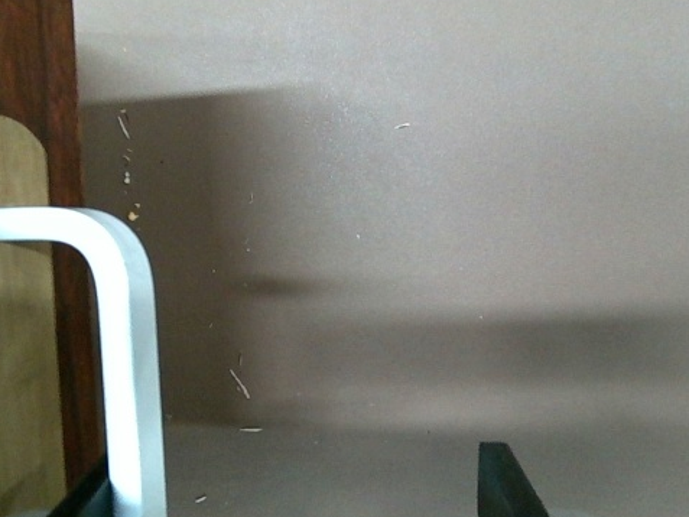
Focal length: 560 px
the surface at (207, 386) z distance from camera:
28.8 cm
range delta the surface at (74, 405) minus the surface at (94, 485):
3.3 cm
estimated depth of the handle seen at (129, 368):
12.2 cm
